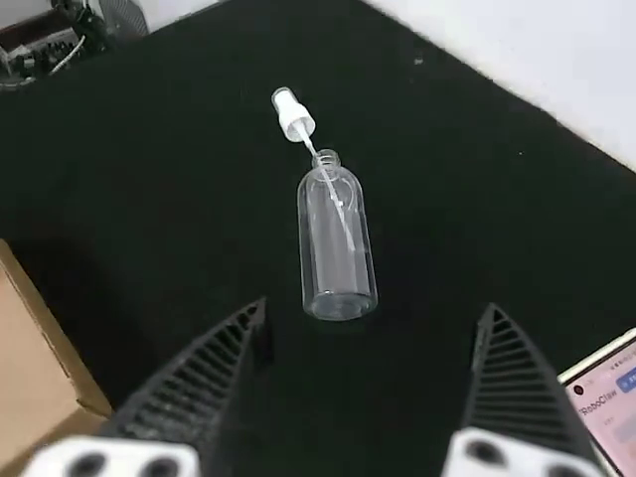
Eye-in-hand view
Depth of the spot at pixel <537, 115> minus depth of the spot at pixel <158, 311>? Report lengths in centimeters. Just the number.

7.7

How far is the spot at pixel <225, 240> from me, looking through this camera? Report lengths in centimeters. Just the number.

29.3

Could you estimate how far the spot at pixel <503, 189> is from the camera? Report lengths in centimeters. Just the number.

30.9

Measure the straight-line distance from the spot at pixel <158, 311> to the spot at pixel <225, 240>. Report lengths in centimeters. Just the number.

5.9

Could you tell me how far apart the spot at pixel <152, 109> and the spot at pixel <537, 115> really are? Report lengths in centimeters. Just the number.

29.6

